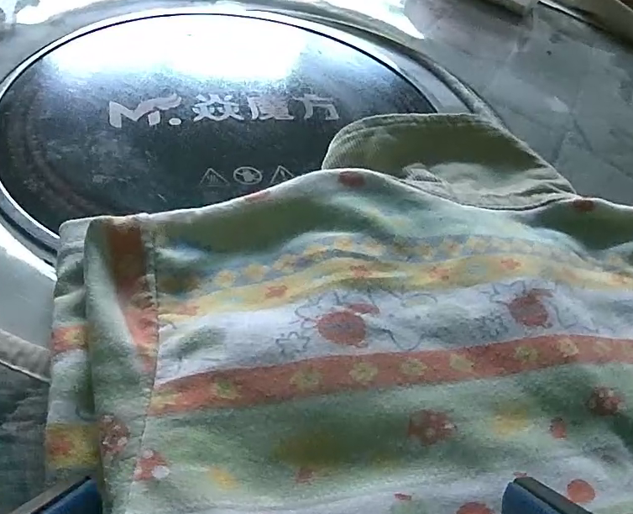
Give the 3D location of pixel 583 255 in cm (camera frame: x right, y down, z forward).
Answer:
(11.0, -0.3, 24.2)

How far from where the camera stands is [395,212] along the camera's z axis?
225 millimetres

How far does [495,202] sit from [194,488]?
0.18 m

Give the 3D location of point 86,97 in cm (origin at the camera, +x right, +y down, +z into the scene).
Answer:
(-11.2, -8.1, 28.9)

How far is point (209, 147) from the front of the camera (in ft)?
0.90

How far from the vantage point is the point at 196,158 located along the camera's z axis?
269mm

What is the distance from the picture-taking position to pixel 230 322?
179 mm

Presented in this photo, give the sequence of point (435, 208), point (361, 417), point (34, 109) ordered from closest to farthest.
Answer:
point (361, 417)
point (435, 208)
point (34, 109)

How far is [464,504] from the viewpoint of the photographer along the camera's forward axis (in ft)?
0.49

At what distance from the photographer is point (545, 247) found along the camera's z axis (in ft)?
0.77

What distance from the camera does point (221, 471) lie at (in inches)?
5.71

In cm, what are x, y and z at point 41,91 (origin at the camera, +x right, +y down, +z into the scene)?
(-13.8, -8.7, 28.8)

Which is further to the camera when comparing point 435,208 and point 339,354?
point 435,208

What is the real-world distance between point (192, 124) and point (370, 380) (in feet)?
0.55

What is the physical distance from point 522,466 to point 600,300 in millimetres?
88

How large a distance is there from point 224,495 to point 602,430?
4.55 inches

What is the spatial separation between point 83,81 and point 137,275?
15.6 centimetres

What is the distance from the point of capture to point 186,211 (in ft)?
0.69

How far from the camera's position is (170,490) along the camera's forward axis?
0.14 meters

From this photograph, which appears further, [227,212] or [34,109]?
[34,109]

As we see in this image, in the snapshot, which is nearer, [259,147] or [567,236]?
[567,236]

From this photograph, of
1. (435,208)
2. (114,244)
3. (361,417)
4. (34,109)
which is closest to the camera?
(361,417)

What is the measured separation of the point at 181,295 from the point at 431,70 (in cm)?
24.9
